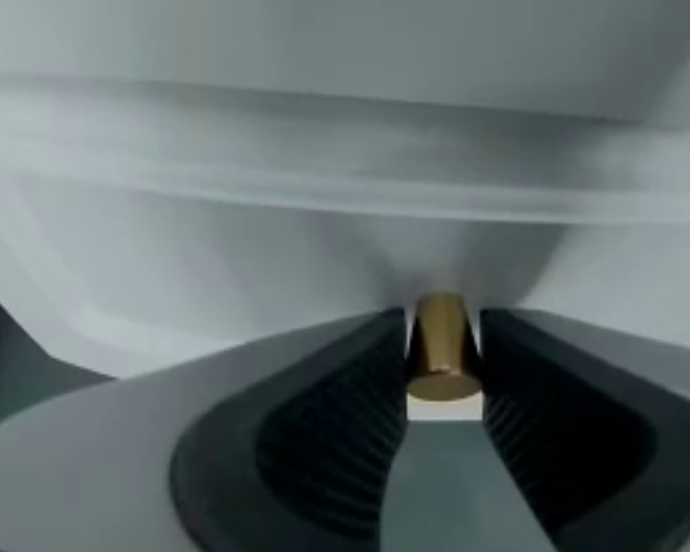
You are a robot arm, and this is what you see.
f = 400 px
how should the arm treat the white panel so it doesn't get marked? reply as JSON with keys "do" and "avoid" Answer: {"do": "approach slowly and keep contact light", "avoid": "scraping or pressing hard against the surface"}
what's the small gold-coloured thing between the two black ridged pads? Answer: Looks like a small metal knob
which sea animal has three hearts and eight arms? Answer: The octopus has three hearts and eight arms.
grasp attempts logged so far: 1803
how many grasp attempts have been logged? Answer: 1803 attempts
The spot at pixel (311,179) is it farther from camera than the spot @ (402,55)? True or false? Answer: True
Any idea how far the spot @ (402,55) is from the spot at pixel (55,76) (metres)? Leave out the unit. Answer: 0.097
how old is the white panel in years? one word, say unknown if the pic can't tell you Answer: Unknown
